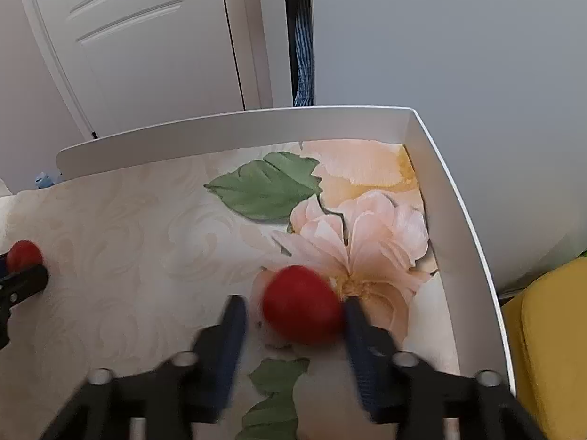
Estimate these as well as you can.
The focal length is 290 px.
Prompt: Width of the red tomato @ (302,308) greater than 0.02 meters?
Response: yep

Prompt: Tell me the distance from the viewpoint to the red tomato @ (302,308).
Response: 0.106 meters

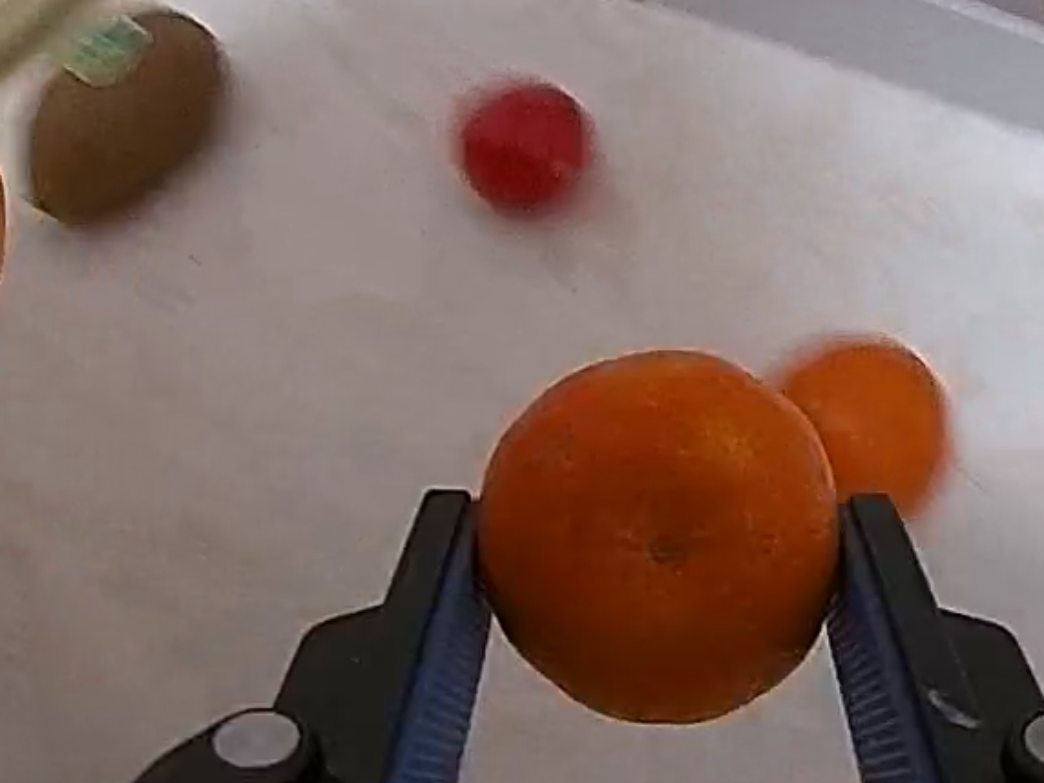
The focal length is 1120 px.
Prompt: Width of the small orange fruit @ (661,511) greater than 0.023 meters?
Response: yep

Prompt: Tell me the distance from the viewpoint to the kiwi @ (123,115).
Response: 0.252 meters

